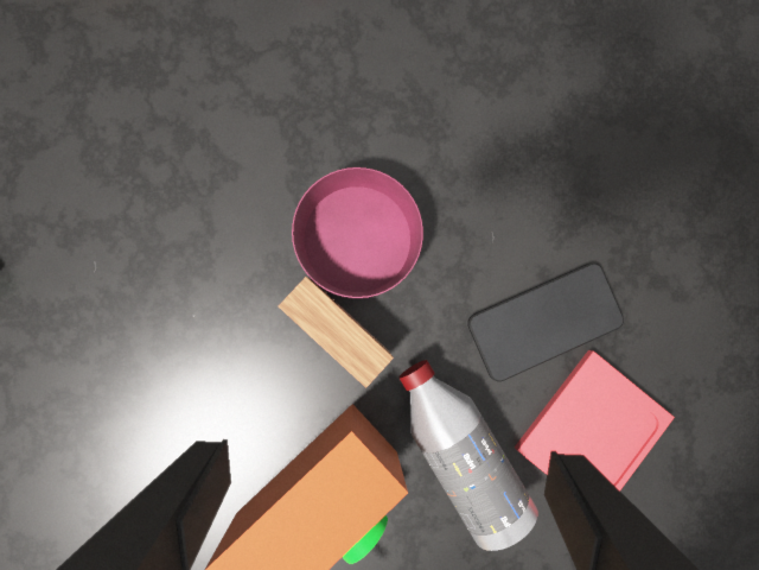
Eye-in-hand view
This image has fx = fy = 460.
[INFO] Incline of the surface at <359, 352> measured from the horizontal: 0 deg
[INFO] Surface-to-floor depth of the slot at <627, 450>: 0.3 centimeters
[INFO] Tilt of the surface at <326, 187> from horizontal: 83 deg
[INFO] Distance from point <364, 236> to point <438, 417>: 18.0 centimeters
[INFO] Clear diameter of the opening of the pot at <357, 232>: 11.2 centimeters
